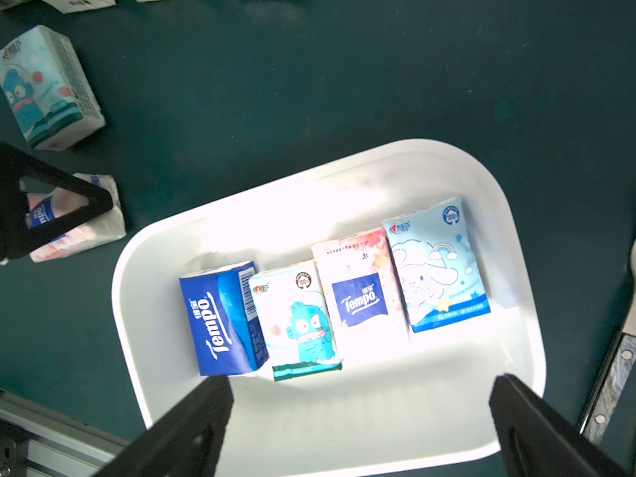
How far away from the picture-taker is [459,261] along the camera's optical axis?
0.173m

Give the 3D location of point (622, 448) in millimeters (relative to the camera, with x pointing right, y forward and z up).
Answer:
(223, 183, -144)

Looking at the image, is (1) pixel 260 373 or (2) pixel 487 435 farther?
(1) pixel 260 373

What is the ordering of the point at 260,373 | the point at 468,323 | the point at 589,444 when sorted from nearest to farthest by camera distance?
1. the point at 589,444
2. the point at 468,323
3. the point at 260,373

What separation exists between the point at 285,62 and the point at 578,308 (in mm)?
279

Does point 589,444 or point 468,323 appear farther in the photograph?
point 468,323

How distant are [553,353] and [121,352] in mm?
369

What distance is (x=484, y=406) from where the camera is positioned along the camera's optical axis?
0.167m

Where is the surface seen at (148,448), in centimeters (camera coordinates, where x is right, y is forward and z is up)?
(-3.9, 7.0, -4.5)

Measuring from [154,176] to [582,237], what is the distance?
1.124ft

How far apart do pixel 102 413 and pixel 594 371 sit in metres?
0.427

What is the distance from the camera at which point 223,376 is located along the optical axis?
10.2cm

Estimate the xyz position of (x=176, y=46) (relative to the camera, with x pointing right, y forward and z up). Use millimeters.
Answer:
(-117, 250, 150)

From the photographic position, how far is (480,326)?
0.190 metres

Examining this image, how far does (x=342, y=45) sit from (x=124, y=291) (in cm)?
22.4

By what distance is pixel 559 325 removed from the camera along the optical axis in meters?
0.187

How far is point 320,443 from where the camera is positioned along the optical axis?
195 mm

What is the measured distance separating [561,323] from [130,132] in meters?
0.378

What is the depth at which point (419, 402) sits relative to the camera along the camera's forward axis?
192mm

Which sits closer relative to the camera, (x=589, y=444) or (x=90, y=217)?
(x=589, y=444)

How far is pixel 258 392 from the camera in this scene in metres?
0.245

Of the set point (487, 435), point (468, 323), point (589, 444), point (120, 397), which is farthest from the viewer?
point (120, 397)

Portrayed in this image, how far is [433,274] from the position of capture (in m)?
0.178
